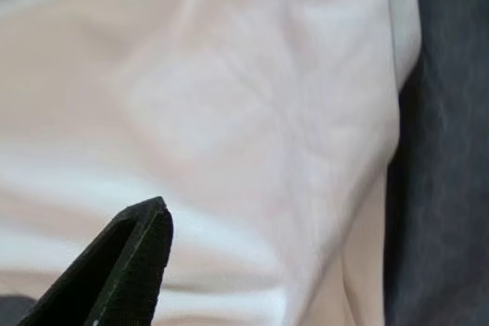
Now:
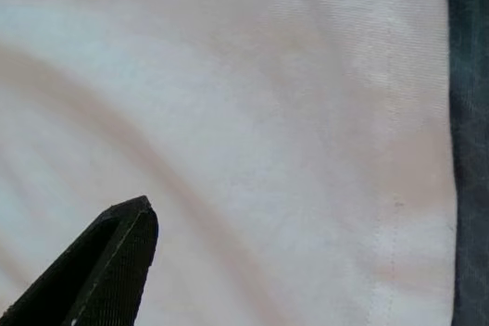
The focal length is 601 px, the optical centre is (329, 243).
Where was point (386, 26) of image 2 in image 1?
out of view
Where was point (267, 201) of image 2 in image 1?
out of view
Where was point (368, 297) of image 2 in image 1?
out of view
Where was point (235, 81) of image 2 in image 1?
out of view
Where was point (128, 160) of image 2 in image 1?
out of view
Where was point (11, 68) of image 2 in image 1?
out of view
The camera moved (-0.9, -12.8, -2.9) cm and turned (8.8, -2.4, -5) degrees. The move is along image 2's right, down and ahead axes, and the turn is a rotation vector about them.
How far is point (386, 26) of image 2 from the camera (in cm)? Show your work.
Match in image 1: out of view, so can't triangulate
Depth ~ 17.6 cm
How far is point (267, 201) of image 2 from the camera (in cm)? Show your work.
Match in image 1: out of view, so can't triangulate
Depth ~ 20.8 cm
